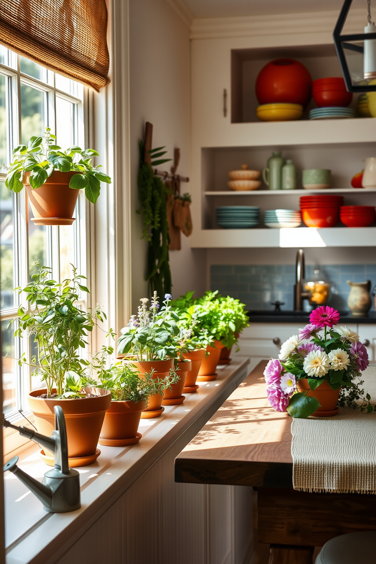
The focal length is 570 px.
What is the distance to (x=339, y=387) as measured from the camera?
1.61m

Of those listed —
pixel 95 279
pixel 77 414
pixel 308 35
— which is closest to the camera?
pixel 77 414

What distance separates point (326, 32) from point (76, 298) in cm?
279

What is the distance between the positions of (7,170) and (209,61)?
95.4 inches

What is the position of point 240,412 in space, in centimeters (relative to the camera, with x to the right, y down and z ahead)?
(16, 40, 177)

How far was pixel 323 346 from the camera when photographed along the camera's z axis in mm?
1688

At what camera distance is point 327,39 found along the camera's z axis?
3533 mm

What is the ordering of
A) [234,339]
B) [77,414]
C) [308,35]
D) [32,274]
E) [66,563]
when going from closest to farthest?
[66,563]
[77,414]
[32,274]
[234,339]
[308,35]

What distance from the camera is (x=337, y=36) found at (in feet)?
5.32

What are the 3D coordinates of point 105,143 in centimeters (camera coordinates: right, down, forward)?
(-32, -53, 219)

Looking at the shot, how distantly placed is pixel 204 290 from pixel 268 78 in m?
1.51

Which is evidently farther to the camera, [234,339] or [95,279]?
[234,339]

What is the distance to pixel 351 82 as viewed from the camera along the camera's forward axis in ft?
5.58

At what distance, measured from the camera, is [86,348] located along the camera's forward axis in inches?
83.4

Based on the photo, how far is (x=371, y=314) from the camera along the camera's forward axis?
12.1 ft

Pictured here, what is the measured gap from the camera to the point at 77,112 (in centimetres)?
210

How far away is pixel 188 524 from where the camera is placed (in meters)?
2.07

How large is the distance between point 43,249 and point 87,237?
306mm

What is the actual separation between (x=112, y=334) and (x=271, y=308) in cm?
249

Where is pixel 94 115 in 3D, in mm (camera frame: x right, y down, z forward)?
(-355, -634, 2176)

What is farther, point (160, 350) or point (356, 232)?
point (356, 232)

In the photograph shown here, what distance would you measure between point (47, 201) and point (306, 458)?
0.95 metres

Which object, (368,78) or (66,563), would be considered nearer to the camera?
(66,563)
